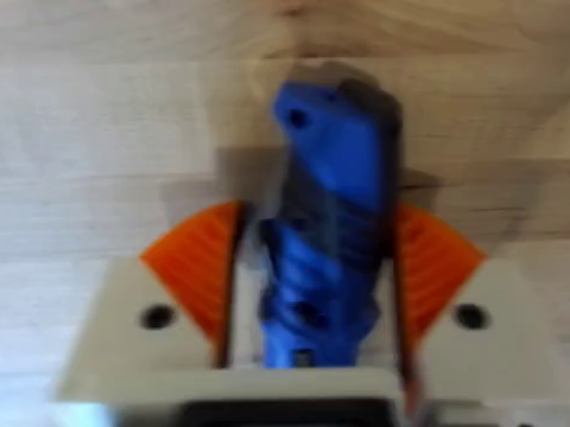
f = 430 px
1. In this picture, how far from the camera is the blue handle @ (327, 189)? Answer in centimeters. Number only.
18.0
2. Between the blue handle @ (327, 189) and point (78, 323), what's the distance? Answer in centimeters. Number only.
16.1
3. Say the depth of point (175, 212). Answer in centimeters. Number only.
20.3
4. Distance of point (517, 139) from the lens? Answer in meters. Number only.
0.181
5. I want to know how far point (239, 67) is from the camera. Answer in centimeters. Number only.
16.4
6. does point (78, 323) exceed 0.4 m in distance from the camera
no
